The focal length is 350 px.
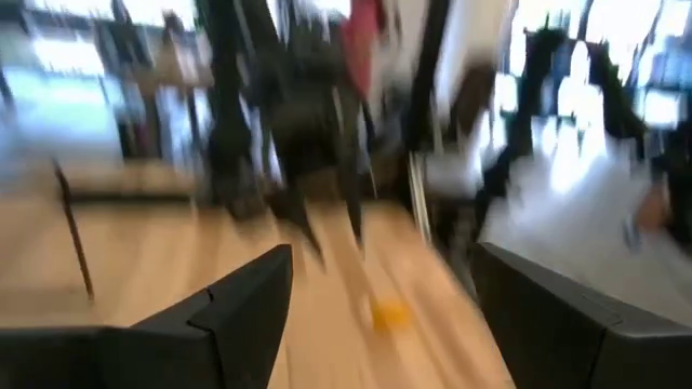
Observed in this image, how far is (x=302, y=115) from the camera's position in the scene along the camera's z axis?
0.312 m

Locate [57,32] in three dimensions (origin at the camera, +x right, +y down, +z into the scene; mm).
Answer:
(-2144, -1212, 2545)

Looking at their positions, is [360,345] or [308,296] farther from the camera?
[308,296]

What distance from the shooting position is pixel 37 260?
491 millimetres

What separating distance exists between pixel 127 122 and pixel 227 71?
6.875ft

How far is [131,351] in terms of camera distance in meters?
0.040

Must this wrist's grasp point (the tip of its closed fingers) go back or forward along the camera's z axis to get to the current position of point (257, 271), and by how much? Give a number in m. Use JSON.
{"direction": "back", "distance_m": 0.026}

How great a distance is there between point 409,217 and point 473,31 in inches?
142.46

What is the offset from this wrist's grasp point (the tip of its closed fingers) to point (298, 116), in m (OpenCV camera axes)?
(-0.055, -0.092, 0.202)

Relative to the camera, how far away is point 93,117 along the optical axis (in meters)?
2.535

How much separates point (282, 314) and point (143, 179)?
768 millimetres

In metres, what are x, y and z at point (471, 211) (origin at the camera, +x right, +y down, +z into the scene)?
(0.288, 0.032, 0.823)

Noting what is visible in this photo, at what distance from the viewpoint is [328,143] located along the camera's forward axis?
13.25 inches

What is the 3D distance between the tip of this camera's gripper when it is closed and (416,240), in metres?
0.596

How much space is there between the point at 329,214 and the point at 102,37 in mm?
2858

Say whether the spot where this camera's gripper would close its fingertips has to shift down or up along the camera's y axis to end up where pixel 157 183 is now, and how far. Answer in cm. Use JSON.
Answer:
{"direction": "up", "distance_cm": 4.9}

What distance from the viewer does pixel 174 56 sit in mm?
1843

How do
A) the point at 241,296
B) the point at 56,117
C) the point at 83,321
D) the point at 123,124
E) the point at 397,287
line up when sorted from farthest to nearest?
1. the point at 56,117
2. the point at 123,124
3. the point at 397,287
4. the point at 83,321
5. the point at 241,296

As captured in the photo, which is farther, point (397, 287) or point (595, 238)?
point (595, 238)

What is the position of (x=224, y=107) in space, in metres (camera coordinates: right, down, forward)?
(-0.212, -0.153, 0.589)

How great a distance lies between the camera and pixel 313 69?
348mm

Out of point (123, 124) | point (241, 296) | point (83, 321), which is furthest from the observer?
point (123, 124)

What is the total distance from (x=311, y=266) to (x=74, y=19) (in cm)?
310.0

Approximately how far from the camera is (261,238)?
2.029 ft

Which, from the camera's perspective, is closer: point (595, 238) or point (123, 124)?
point (123, 124)

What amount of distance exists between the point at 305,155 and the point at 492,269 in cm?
26.7

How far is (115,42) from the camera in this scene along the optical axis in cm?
260.2
